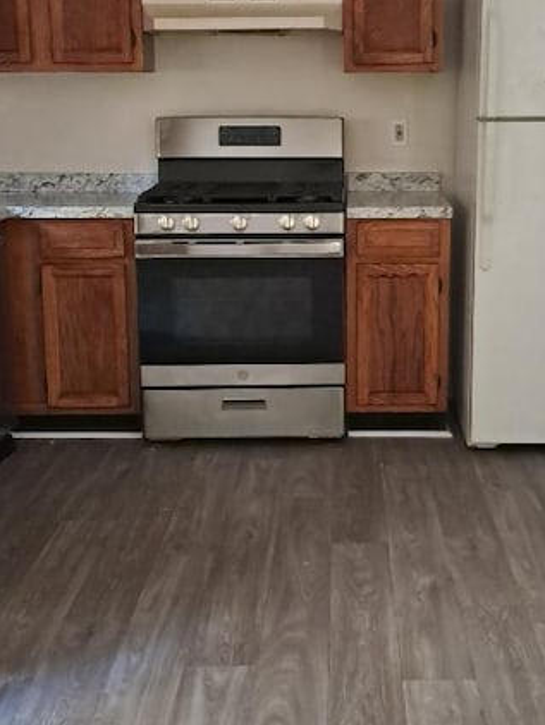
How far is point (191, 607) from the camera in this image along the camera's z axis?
9.27 ft

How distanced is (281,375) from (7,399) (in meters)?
1.03

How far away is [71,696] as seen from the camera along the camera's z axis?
243cm

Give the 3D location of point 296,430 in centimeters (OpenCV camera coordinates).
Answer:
(9, 25, 401)

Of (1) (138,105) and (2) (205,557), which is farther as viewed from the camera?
(1) (138,105)

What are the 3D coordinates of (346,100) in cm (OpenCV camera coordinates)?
(30, -106, 430)

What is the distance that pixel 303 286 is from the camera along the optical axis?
12.8ft

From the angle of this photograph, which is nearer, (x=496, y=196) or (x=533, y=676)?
(x=533, y=676)

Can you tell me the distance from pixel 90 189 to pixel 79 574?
191 cm

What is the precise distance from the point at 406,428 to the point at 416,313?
463mm

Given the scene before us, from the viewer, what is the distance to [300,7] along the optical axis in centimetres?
387

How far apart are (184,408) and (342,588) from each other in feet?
4.22

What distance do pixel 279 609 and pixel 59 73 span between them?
7.57 feet

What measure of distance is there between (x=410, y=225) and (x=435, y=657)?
1.76m

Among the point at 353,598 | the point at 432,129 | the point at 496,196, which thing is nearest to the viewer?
the point at 353,598

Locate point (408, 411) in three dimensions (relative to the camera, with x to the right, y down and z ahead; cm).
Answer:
(51, 18, 403)

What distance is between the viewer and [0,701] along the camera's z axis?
2427 mm

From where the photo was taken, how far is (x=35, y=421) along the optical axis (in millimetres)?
4195

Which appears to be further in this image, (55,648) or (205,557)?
(205,557)

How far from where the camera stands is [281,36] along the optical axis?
424cm

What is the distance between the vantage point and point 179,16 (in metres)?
3.94

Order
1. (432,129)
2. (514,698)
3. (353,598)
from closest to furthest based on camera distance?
(514,698)
(353,598)
(432,129)

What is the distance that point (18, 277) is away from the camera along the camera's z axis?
3.99 m
